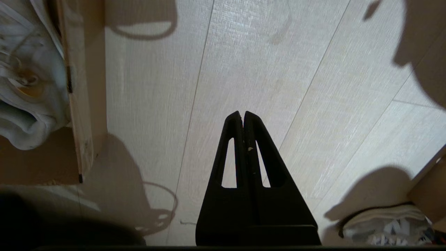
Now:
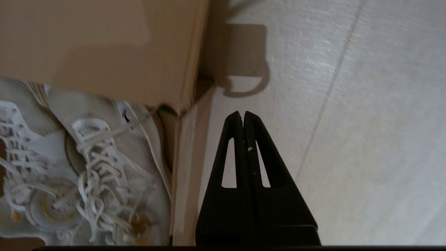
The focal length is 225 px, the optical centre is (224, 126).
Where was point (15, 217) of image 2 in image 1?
out of view
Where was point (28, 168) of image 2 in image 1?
out of view
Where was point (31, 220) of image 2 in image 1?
out of view
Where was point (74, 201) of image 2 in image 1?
out of view
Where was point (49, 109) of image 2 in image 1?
out of view
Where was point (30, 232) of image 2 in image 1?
out of view
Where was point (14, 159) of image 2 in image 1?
out of view
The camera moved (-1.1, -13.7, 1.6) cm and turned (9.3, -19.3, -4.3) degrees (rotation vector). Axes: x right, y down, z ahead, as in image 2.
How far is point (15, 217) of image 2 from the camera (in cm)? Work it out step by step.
Same point in image 1: out of view, so can't triangulate
Depth by eye ≈ 27.8 cm
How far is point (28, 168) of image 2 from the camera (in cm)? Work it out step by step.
Same point in image 1: out of view, so can't triangulate
Depth by eye ≈ 27.1 cm
